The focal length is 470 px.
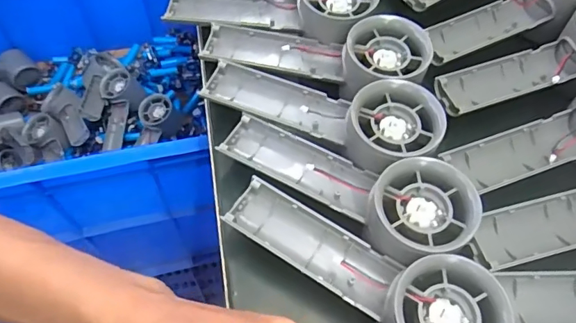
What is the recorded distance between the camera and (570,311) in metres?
0.264

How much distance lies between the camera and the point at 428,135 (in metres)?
0.288

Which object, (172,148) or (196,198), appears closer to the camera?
(172,148)

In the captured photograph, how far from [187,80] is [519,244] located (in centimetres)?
67.4

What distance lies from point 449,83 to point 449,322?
17.3cm

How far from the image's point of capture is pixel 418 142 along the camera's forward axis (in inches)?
11.35

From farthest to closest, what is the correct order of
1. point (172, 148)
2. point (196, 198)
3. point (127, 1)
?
point (127, 1) > point (196, 198) > point (172, 148)

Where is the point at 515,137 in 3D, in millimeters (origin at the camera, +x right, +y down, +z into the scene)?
(153, -16, 314)

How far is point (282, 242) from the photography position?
11.09 inches

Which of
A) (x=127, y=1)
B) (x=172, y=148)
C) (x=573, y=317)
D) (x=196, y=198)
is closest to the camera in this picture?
(x=573, y=317)

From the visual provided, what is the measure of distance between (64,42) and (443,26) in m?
0.716

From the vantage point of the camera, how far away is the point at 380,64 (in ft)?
1.045

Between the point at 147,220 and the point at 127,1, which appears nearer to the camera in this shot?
the point at 147,220

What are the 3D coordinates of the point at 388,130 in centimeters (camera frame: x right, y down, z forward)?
(6.2, -1.9, 29.1)

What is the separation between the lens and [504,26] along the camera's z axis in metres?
0.371

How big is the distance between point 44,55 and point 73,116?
0.183 m

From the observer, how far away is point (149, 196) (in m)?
0.546

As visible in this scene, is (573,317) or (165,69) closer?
(573,317)

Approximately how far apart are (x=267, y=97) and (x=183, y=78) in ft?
1.803

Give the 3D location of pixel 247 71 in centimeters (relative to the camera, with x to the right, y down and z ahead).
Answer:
(-2.9, -6.3, 33.1)

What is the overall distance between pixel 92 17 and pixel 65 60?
9.9cm

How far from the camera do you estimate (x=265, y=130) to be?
0.314 meters

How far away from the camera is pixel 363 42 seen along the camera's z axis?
325mm
